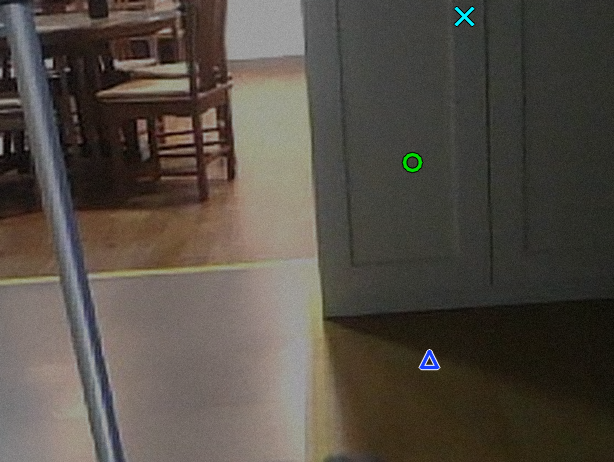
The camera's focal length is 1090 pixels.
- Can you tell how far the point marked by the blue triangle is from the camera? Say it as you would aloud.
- two hundred seventy centimetres
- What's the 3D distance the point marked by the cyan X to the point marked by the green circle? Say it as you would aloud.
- forty-one centimetres
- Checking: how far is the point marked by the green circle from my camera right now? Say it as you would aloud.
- two hundred ninety-six centimetres
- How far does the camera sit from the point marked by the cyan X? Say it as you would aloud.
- two hundred eighty-four centimetres
